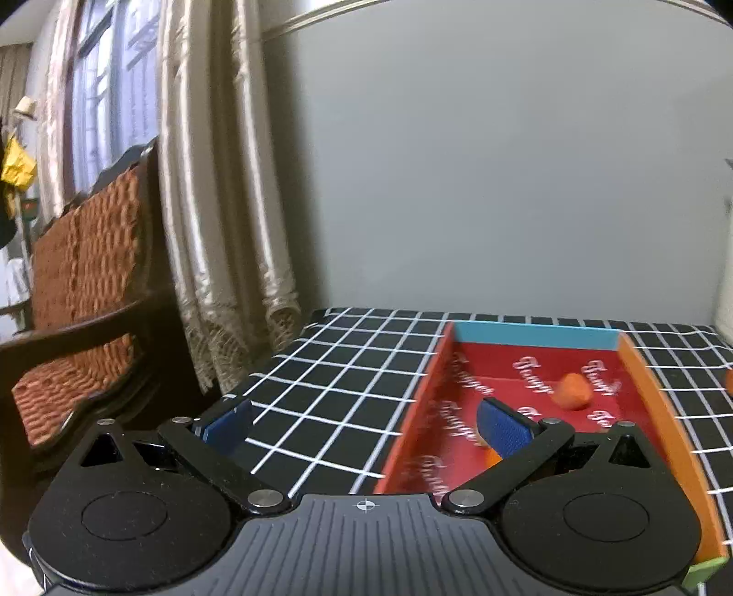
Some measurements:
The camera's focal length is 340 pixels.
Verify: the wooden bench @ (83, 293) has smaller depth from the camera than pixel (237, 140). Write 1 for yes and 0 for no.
0
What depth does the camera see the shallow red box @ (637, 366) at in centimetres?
~19.9 centimeters
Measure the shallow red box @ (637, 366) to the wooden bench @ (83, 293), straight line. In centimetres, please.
~114.0 centimeters
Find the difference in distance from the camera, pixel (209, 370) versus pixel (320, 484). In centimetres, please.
~34.4 centimeters
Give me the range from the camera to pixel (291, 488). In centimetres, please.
~20.6 centimeters
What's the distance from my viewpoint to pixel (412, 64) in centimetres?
~41.0 centimeters
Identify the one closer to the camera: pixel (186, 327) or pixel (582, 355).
pixel (582, 355)
